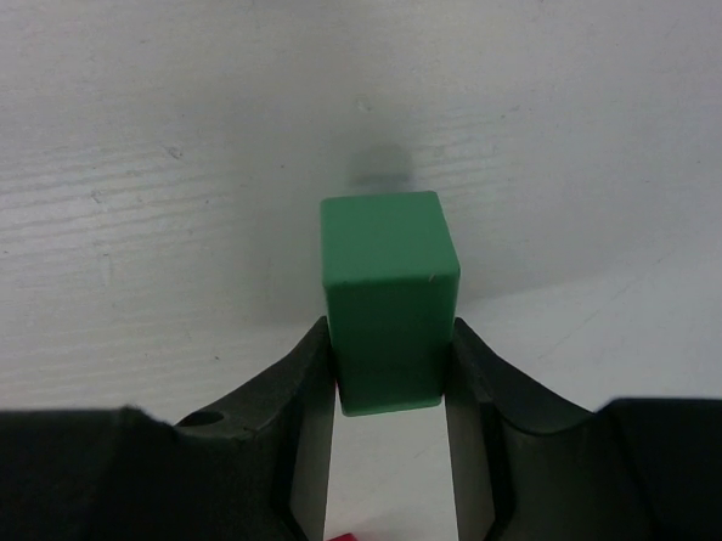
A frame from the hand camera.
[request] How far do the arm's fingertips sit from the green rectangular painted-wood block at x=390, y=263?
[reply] 1.8 inches
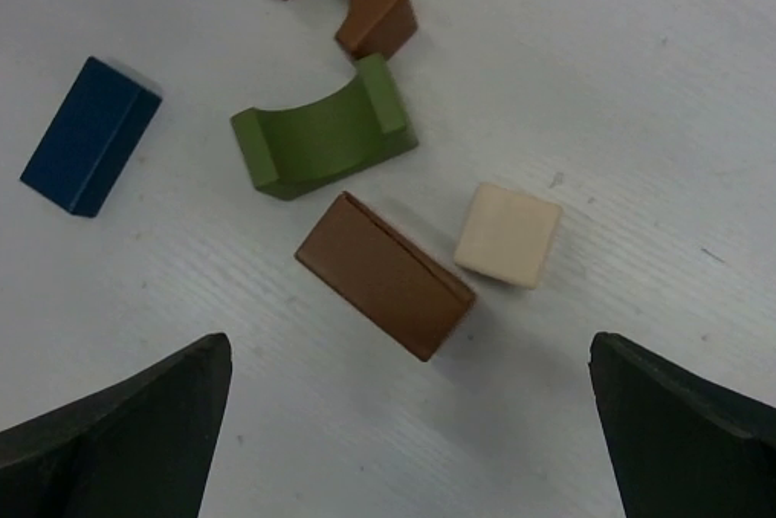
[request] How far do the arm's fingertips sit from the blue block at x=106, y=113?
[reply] 6.7 inches
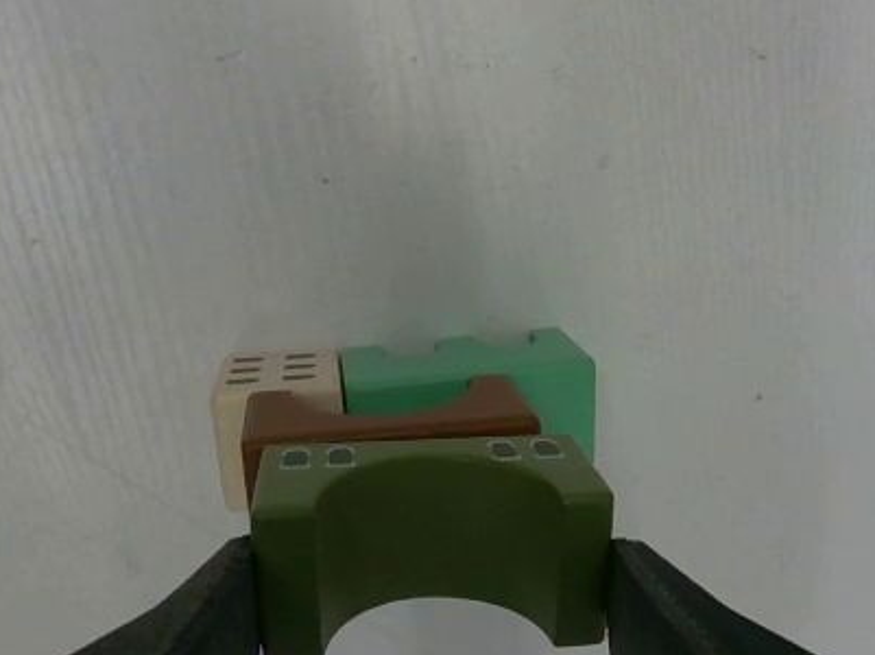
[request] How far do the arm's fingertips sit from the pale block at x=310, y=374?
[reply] 2.7 inches
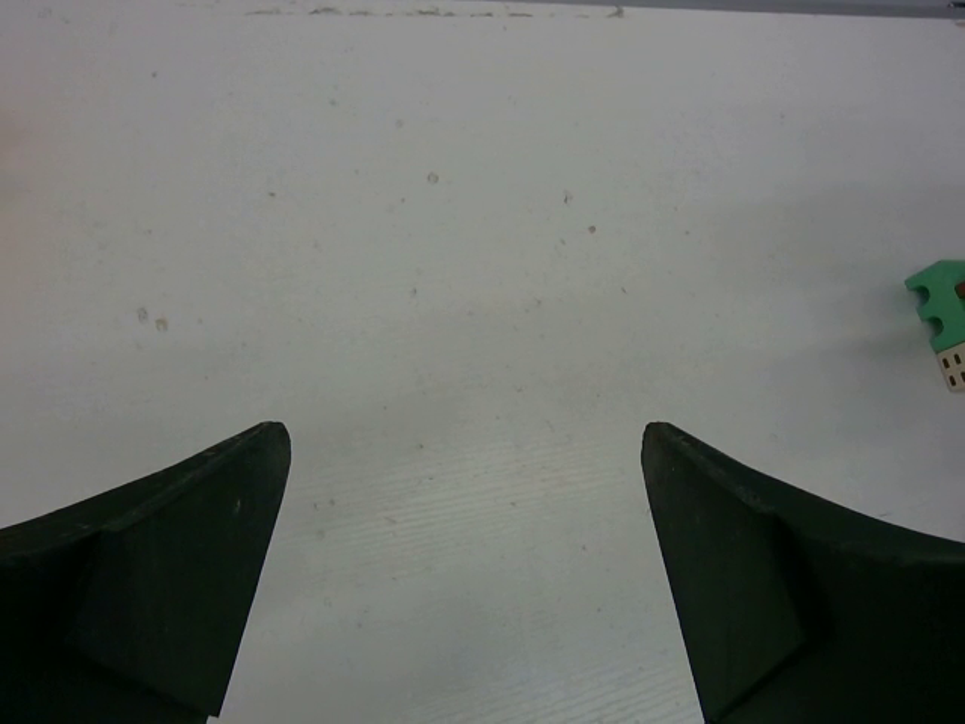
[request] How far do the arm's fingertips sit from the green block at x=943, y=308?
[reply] 16.9 inches
